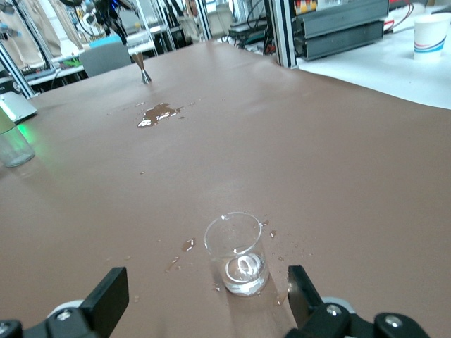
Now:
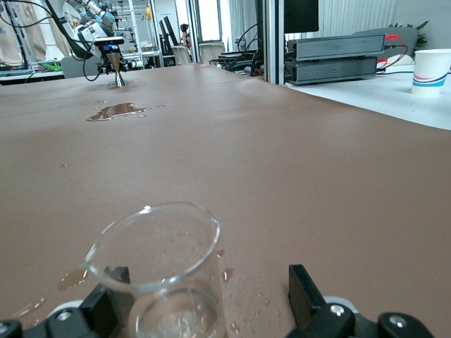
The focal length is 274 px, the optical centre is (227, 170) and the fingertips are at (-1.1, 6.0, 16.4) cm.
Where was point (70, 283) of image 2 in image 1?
[187, 247]
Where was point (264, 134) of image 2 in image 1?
[284, 127]
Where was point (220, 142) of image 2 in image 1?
[251, 139]
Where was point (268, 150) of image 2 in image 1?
[289, 142]
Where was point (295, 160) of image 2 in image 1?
[310, 150]
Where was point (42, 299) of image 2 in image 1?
[176, 257]
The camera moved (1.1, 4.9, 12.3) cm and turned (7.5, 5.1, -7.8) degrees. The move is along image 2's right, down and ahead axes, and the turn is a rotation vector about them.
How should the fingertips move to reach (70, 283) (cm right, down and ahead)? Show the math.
Match in image 1: (187, 247)
Lens distortion: small
With the camera's turn undone = (187, 247) rotated by (-7.5, -5.1, 7.8) degrees = (146, 281)
Shift in x = 146 - 70 = 76 px
Pixels from centre = 146 - 227 = -81 px
Depth = (focal length × move right - pixels from centre × move ahead) / shift = (274 × 1.1 - (-81) × 12.3) / 76 = (301.4 - (-996.3)) / 76 = 1297.7 / 76 = 17.1 cm
Right of the camera ≈ -9.9 cm
Down from the camera ≈ 7.2 cm
Offset = (right, down, depth) - fingertips = (-9.9, 7.2, 17.1) - (-1.1, 6.0, 16.4) = (-8.8, 1.2, 0.7) cm
If I closed now, would that point be between the fingertips? no
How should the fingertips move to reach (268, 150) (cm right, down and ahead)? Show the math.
Match in image 1: (289, 142)
Lens distortion: small
With the camera's turn undone = (289, 142) rotated by (-7.5, -5.1, 7.8) degrees = (264, 185)
Shift in y = 185 - 150 = 35 px
Pixels from centre = 185 - 170 = 15 px
Depth = (focal length × move down - pixels from centre × move ahead) / shift = (274 × 4.9 - 15 × 12.3) / 35 = (1342.6 - 184.5) / 35 = 1158.1 / 35 = 33.1 cm
Right of the camera = (x - centre x) × depth / focal length = (268 - 227) × 33.1 / 274 = 5.0 cm
Down from the camera = (y - centre y) × depth / focal length = (150 - 170) × 33.1 / 274 = -2.4 cm
Offset = (right, down, depth) - fingertips = (5.0, -2.4, 33.1) - (-1.1, 6.0, 16.4) = (6.1, -8.4, 16.7) cm
If I closed now, would that point be between the fingertips? no
